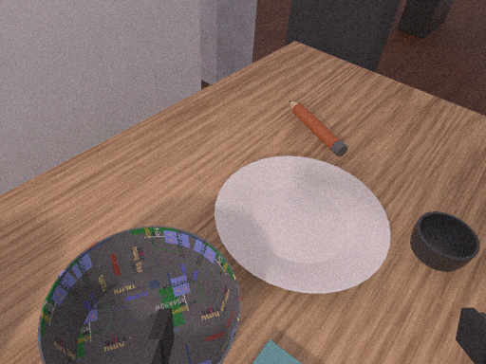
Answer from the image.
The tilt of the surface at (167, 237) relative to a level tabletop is 81°.
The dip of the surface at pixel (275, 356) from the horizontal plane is 0°.
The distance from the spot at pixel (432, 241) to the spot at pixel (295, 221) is 14.1 cm.
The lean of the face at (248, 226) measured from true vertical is 67°.
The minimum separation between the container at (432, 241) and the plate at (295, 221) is 2.4 cm.
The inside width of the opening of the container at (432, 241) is 5.3 cm.
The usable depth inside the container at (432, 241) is 2.0 cm.
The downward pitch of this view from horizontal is 45°.
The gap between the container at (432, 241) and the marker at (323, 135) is 12.8 cm.
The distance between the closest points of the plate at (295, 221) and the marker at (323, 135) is 3.7 cm.
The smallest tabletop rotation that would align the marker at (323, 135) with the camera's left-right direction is 63°.
